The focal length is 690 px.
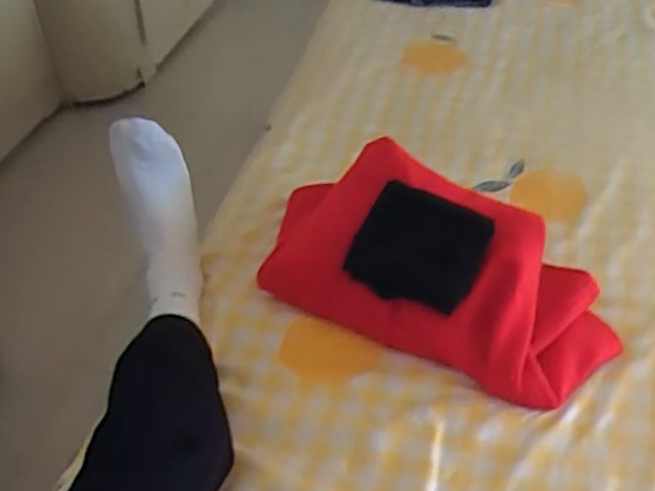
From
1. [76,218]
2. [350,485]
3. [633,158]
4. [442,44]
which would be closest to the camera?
[350,485]

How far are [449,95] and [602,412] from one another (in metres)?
0.555

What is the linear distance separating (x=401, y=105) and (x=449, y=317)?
0.463 meters

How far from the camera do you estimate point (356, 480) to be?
2.063ft

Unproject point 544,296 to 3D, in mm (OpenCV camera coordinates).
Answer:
(228, 53, 723)

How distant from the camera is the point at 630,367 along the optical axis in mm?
714

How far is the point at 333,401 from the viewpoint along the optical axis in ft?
2.257

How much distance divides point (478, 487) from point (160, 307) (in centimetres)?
36.6

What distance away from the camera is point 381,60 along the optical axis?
1.093m

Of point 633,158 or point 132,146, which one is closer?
point 132,146

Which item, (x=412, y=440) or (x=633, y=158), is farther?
(x=633, y=158)

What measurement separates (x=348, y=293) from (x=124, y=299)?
0.652 metres

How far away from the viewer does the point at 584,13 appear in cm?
124.7

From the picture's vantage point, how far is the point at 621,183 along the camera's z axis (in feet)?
2.956

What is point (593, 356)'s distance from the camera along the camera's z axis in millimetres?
707

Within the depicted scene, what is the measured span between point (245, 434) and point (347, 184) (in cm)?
29.4

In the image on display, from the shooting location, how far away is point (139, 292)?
1.217 m

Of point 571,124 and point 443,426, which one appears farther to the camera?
point 571,124

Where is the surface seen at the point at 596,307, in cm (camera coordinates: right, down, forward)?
(29.8, 6.9, 76.4)

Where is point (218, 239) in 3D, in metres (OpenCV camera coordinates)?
(-0.138, -0.007, 0.872)

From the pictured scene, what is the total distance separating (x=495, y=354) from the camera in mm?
670

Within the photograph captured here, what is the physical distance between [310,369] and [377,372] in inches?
2.73

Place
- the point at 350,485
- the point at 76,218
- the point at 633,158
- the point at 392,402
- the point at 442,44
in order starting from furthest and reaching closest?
the point at 76,218
the point at 442,44
the point at 633,158
the point at 392,402
the point at 350,485
